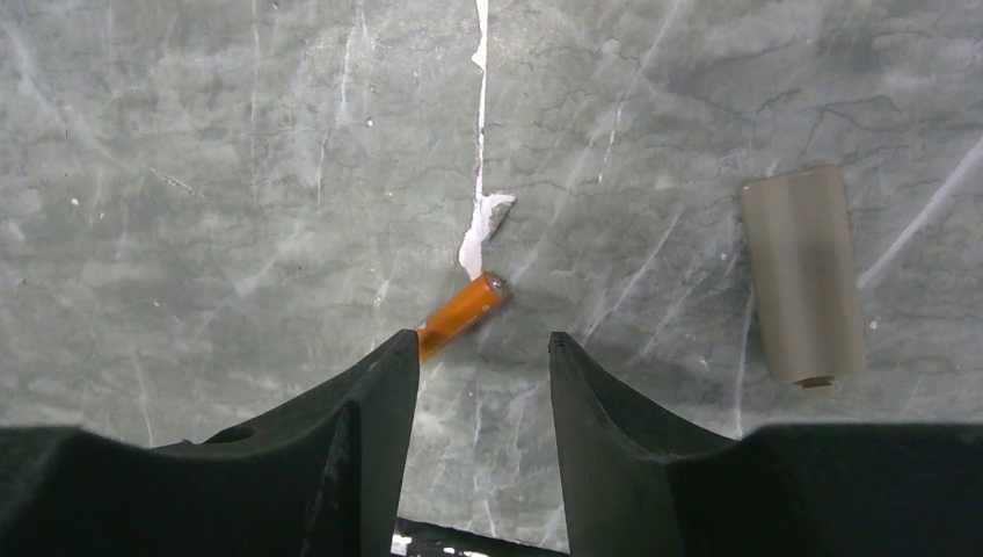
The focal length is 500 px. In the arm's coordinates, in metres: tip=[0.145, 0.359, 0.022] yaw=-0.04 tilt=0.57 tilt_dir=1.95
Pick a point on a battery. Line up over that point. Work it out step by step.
Battery: pixel (482, 295)
Where the gripper would land: (492, 321)
Offset right in the image ≈ -0.001 m
Offset up in the image ≈ 0.011 m
Image right, in the arm's axes = (cos(yaw), sin(yaw)) = (cos(-0.04), sin(-0.04)) = (0.999, -0.040)
Image up, in the arm's axes = (-sin(yaw), cos(yaw)) = (0.040, 0.999)
Move = offset right · image right + offset up · image up = -0.001 · (0.999, -0.040) + 0.011 · (0.040, 0.999) = (-0.001, 0.011) m
Goal = tip + move = (0.145, 0.359) + (-0.001, 0.011) = (0.144, 0.370) m
Length of the move = √((-0.001)² + 0.011²) = 0.011 m
Already lined up (within 0.02 m)? 0.011 < 0.02, so yes
